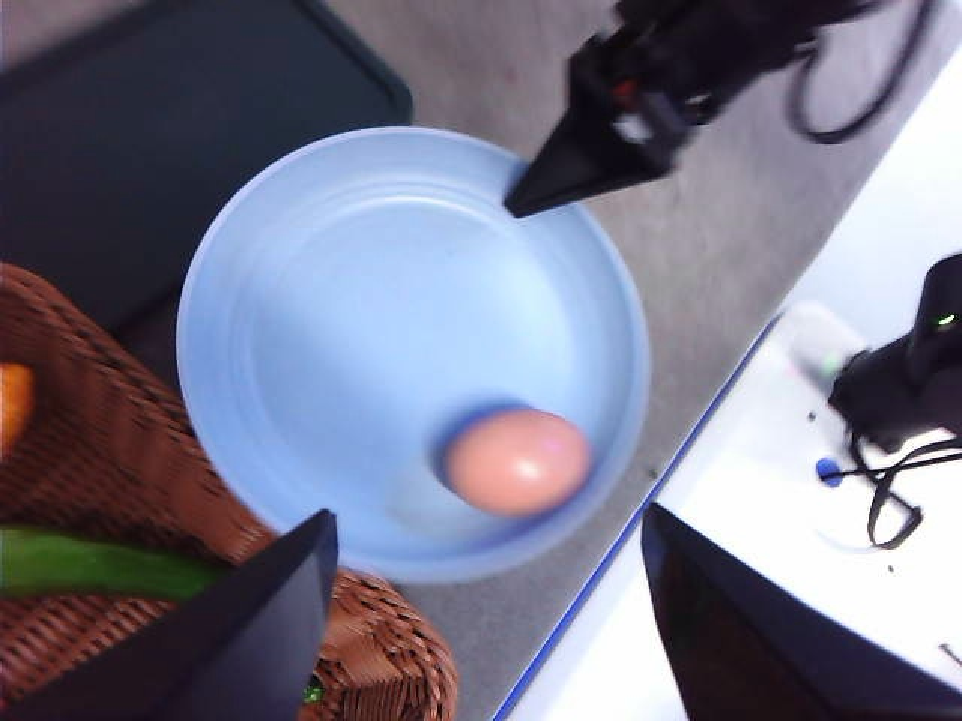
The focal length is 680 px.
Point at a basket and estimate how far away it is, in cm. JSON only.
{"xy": [108, 461], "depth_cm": 33.3}
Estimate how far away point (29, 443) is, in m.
0.33
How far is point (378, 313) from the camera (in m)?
0.30
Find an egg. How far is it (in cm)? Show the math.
Location: (519, 461)
Edge pixels: (444, 462), (589, 462)
Size in the image = 589 - 444 = 145 px
Actual size ≈ 6.0 cm
Distance from the camera = focal length * actual size / size in the image = 680 * 6.0 / 145 = 28.1 cm
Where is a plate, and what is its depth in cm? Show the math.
Location: (369, 304)
Edge pixels: (200, 245), (629, 460)
Size in the image = sqrt((629 - 200)^2 + (460 - 245)^2) = 480 px
Actual size ≈ 19.2 cm
Distance from the camera = focal length * actual size / size in the image = 680 * 19.2 / 480 = 27.2 cm
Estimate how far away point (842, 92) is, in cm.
59.9
